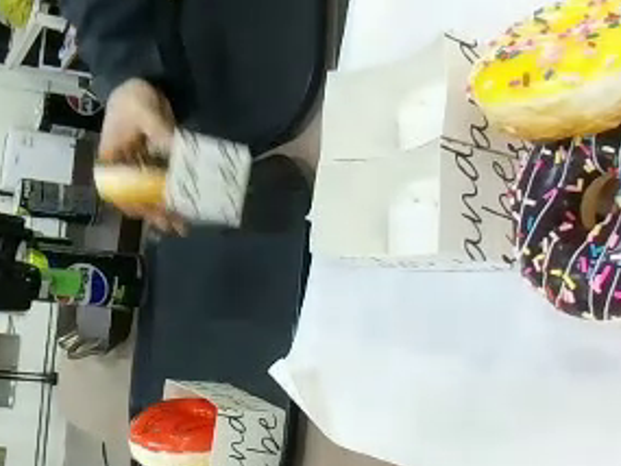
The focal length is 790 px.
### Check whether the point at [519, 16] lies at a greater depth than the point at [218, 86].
No

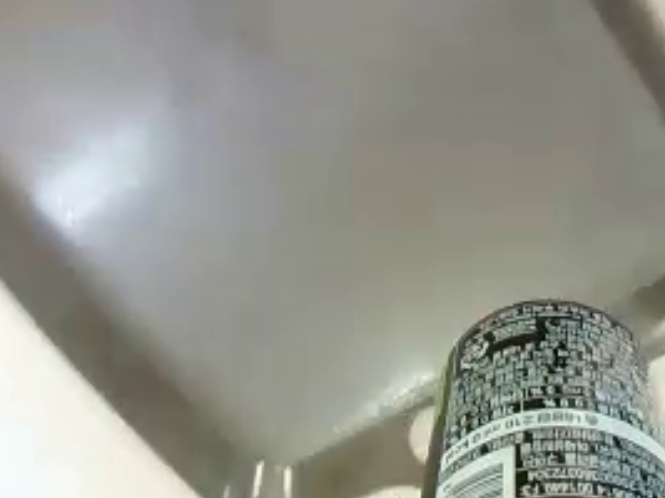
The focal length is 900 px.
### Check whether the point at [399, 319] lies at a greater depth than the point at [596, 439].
Yes

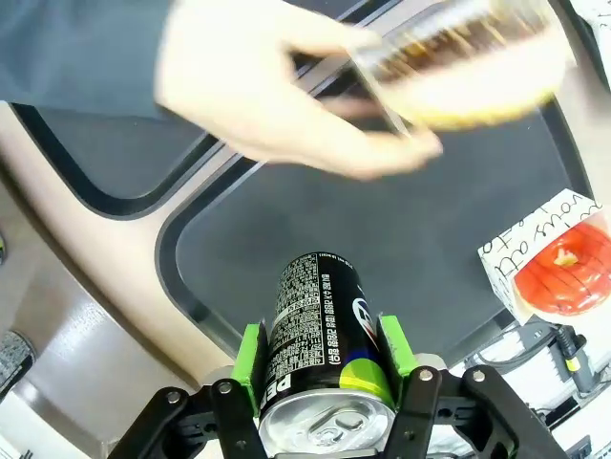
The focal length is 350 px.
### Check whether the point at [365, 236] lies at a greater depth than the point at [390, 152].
Yes

